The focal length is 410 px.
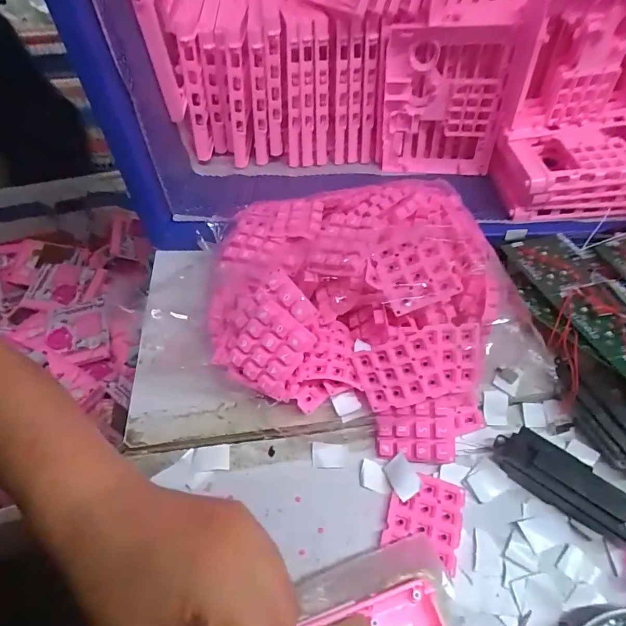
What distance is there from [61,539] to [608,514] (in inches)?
12.83

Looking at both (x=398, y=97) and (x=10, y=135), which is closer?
(x=398, y=97)

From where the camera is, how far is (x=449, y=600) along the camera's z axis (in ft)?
0.821

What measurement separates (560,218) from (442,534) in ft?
1.177

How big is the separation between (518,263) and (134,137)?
1.277 ft

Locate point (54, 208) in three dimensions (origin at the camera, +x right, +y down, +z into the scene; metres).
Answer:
(-0.677, -0.275, 1.079)

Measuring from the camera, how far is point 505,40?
0.423 metres

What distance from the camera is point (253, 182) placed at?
0.545 metres

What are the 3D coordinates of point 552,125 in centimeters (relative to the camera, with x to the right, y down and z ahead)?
(26.8, -21.0, 45.9)

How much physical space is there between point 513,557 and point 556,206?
0.347m

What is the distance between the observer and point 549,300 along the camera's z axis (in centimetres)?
37.3

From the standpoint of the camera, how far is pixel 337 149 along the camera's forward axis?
1.889 ft

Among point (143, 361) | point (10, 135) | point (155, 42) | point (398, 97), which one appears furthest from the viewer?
point (10, 135)

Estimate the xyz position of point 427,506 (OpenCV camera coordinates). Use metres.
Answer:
(0.083, 0.140, 0.299)

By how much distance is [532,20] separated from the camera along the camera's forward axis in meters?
0.399

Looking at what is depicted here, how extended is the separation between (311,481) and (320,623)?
0.320ft

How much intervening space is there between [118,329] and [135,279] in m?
0.223

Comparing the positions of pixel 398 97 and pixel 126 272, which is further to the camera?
pixel 126 272

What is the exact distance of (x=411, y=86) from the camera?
48.0 cm

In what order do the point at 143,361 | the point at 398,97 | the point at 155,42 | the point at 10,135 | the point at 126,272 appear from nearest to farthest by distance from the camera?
the point at 143,361, the point at 155,42, the point at 398,97, the point at 126,272, the point at 10,135

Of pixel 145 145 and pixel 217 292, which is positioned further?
pixel 145 145

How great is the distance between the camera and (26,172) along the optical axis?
1.397 meters

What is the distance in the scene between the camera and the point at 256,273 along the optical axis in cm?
33.9
